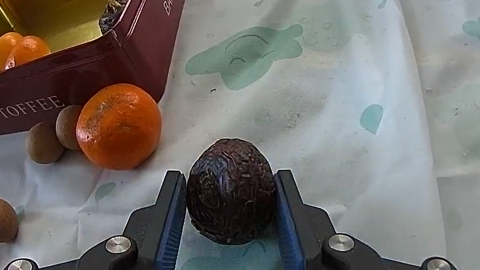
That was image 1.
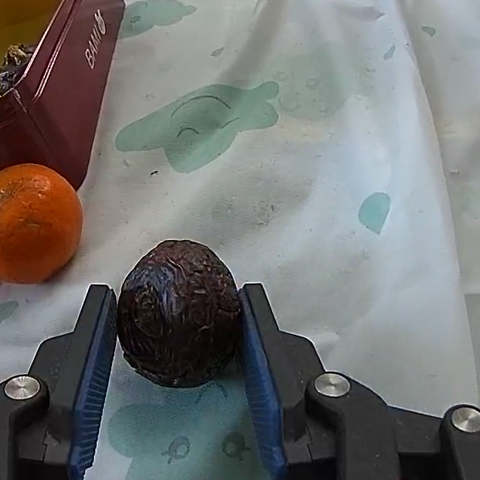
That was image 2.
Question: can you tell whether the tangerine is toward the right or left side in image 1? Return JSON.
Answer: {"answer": "left"}

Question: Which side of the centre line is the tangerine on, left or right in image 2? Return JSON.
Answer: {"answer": "left"}

